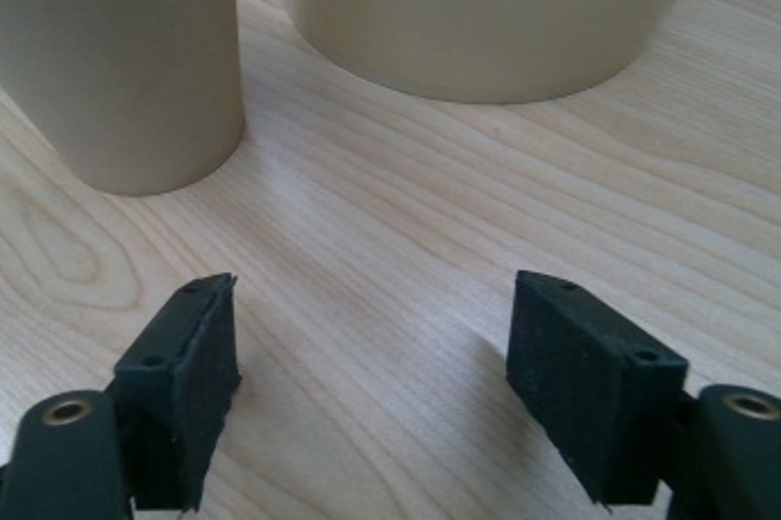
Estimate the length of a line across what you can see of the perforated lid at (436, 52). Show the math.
Real size ≈ 10.3 cm
Edge pixels: (318, 52), (643, 52)
Size in the image = 643 - 318 = 325 px
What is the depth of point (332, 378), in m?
0.11
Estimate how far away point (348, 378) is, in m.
0.11
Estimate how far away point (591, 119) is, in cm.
14.6
